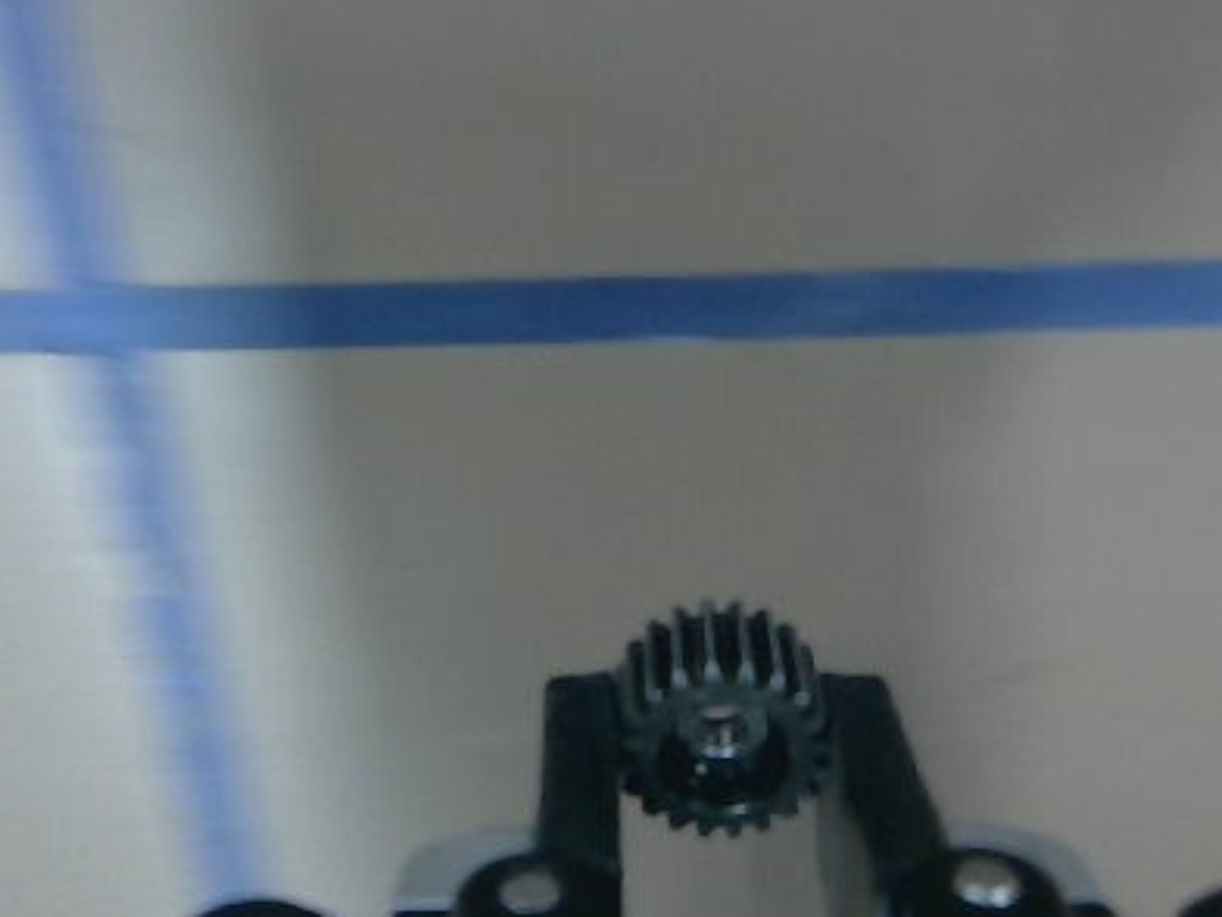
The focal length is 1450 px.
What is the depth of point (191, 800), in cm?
24.0
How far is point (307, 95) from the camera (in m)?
0.195
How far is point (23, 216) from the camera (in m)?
0.203
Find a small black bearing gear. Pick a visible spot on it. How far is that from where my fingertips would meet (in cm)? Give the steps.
Where the fingertips would meet: at (715, 764), depth ≈ 16.0 cm
Small black bearing gear: at (724, 693), depth ≈ 14.3 cm
Forward = object depth - fingertip depth = 14.3 - 16.0 = -1.7 cm
Right of the fingertips ≈ 0.0 cm
Down from the fingertips ≈ -1.3 cm
Straight-line distance = sqrt(forward^2 + right^2 + down^2) = sqrt((-1.7)^2 + 0.0^2 + (-1.3)^2) = 2.1 cm
